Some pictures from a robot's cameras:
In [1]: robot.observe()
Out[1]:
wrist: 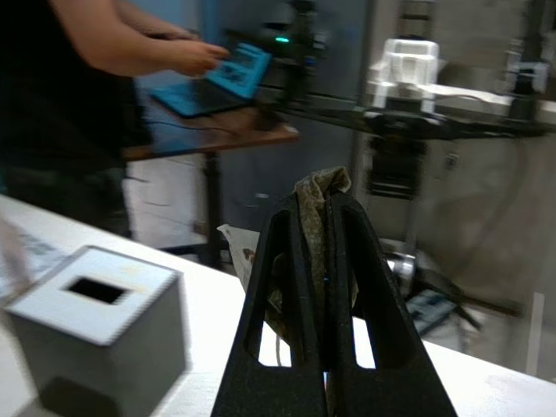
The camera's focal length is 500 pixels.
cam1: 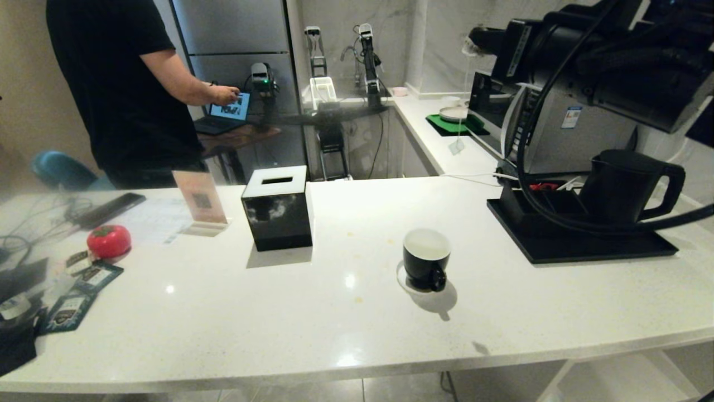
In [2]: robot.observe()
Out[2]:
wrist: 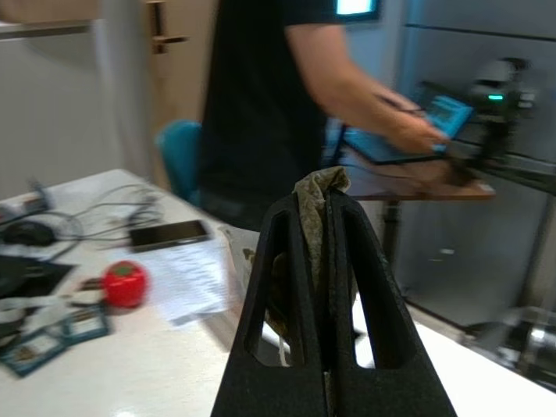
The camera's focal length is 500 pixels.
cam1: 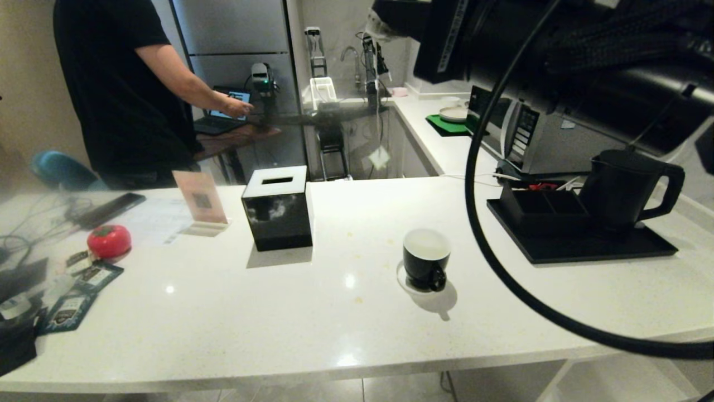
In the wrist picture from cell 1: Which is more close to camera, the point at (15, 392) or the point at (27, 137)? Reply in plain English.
I'd say the point at (15, 392).
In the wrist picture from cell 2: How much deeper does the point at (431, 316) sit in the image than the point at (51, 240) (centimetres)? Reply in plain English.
I'd say 101cm.
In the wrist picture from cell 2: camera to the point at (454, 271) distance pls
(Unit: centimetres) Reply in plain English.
Looks like 202cm.
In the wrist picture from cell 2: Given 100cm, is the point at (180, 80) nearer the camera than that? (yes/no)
no
